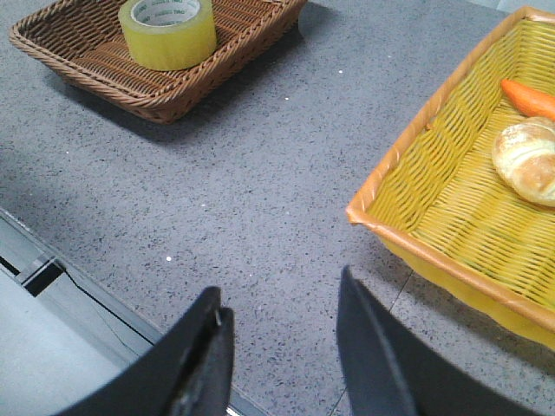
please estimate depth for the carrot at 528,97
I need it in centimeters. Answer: I'd say 44.9 cm.
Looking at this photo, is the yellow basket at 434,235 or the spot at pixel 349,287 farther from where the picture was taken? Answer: The more distant is the yellow basket at 434,235.
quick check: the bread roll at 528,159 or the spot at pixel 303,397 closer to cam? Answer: Should be the spot at pixel 303,397.
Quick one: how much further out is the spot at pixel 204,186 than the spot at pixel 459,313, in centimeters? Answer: Something like 8.8 cm.
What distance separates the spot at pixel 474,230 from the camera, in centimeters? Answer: 36.4 cm, roughly.
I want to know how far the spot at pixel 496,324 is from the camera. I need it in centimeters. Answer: The spot at pixel 496,324 sits about 32.7 cm away.
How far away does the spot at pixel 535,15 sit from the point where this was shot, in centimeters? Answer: 47.6 cm, roughly.
